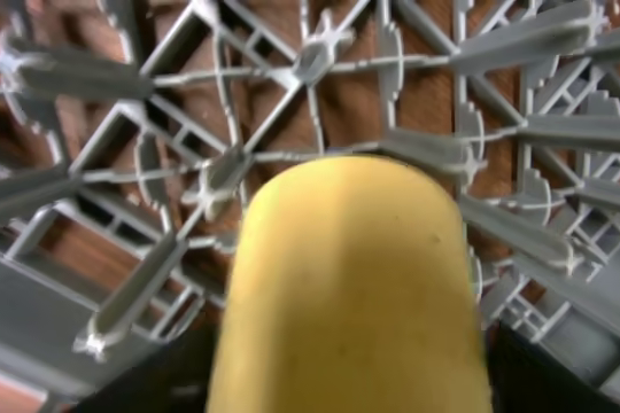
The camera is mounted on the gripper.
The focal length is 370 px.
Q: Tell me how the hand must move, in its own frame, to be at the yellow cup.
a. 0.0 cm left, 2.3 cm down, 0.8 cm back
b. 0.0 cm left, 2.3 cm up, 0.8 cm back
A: b
